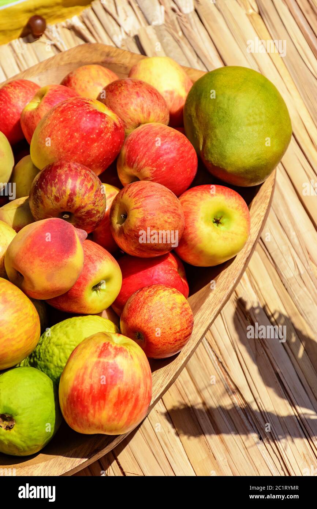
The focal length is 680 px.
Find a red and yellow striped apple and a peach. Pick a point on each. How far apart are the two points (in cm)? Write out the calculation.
Red and yellow striped apple: at (105, 385), depth ≈ 51.7 cm
Peach: at (45, 258), depth ≈ 53.4 cm
Offset across the image ≈ 10.8 cm
Depth offset = 53.4 - 51.7 = 1.7 cm
Distance = √(offset across the image² + depth offset²) = √(10.8² + 1.7²) = 10.9 cm
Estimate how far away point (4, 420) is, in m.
0.533
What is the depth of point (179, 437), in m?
0.686
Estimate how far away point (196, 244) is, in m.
0.599
